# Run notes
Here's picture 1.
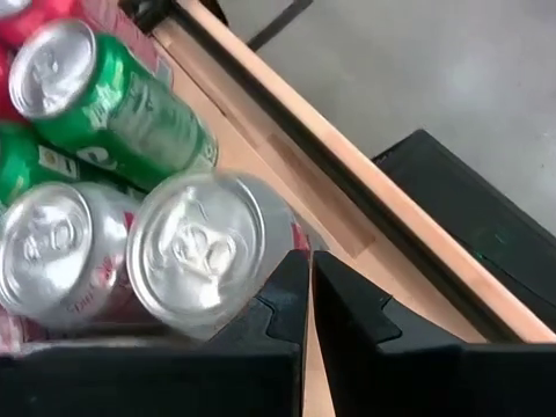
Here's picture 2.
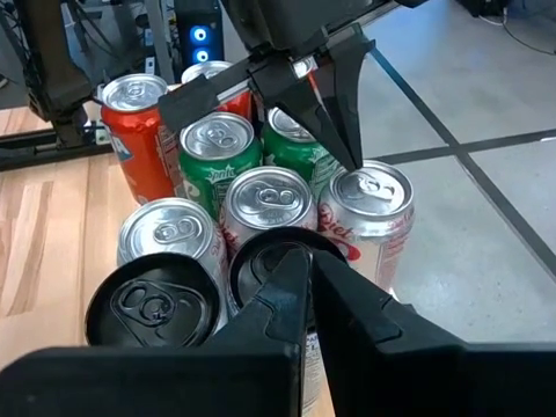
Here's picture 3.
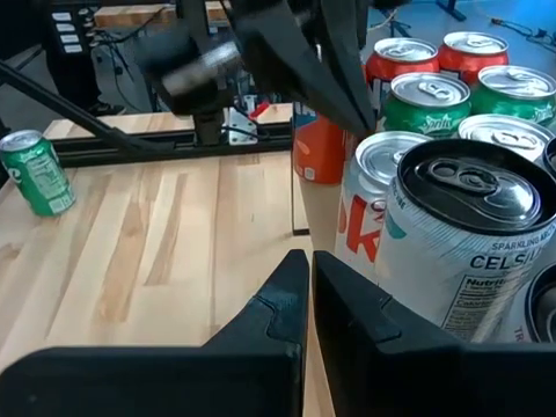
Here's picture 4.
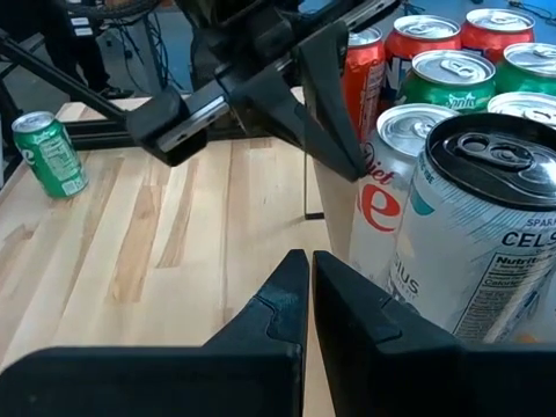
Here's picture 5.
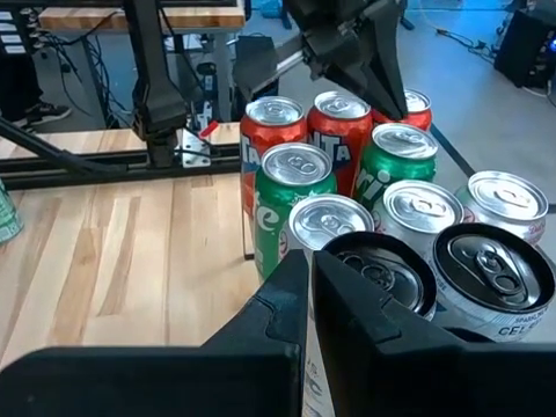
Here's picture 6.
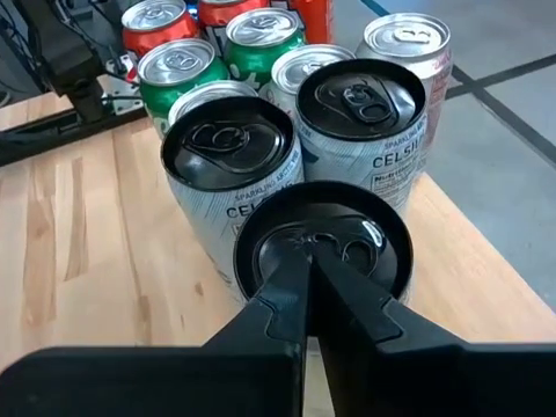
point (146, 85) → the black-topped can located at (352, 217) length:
19 cm
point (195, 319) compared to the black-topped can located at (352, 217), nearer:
the black-topped can located at (352, 217)
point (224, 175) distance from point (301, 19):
26 cm
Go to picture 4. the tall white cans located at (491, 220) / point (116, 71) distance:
280 cm
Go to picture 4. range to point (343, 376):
7 cm
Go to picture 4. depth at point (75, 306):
44 cm
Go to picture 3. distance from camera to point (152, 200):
60 cm
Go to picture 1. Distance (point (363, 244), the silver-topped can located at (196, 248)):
28 cm
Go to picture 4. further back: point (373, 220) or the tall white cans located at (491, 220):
point (373, 220)
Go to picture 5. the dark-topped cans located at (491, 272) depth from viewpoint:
17 cm
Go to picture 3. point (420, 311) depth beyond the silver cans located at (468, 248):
3 cm
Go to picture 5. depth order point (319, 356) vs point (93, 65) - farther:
point (93, 65)
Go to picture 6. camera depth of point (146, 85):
25 cm
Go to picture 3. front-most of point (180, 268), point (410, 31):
point (180, 268)
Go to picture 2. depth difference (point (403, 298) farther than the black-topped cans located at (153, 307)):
127 cm
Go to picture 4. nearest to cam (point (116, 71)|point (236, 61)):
point (236, 61)
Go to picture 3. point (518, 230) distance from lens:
12 cm
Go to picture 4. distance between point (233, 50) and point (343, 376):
18 cm
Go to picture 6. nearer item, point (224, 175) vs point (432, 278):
point (224, 175)
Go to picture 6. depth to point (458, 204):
144 cm
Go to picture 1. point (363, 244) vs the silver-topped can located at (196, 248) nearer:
the silver-topped can located at (196, 248)
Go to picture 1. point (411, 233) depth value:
36 cm
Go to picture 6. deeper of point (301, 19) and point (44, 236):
point (44, 236)
